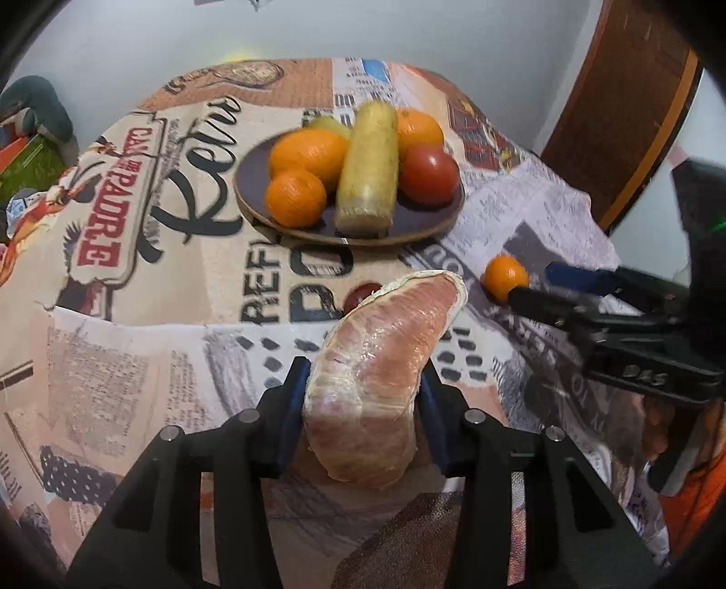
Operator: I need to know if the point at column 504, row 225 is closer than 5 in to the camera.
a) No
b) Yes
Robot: a
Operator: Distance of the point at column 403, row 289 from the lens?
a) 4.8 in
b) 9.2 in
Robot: a
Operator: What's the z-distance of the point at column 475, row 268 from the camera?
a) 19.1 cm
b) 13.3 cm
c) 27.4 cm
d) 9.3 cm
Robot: a
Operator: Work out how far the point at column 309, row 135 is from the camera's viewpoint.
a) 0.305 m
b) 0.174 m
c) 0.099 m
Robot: b
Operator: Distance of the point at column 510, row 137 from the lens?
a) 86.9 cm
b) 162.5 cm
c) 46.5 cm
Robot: b
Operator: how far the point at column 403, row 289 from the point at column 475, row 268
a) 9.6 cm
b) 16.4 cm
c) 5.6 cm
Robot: a
